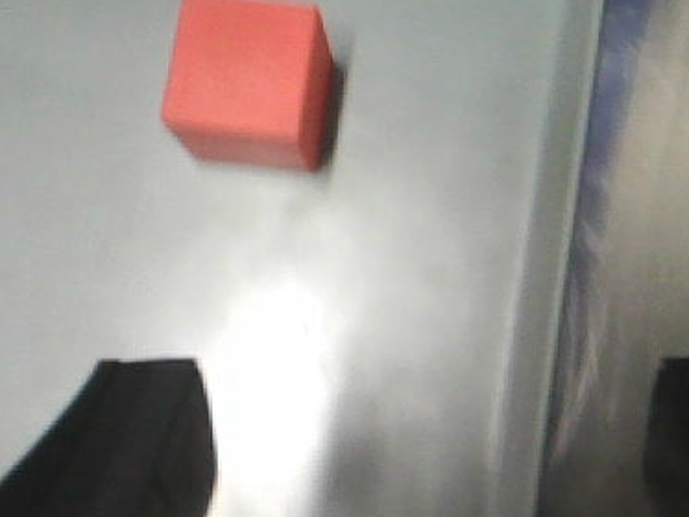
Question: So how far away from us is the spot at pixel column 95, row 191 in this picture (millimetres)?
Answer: 256 mm

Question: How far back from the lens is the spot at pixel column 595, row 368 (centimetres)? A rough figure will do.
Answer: 24 cm

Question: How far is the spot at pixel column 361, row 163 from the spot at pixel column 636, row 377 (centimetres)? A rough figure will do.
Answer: 9 cm

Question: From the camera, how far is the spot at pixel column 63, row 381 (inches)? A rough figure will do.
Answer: 10 in

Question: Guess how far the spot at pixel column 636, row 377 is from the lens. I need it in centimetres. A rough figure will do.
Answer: 23 cm

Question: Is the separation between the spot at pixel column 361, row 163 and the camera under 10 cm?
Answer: No

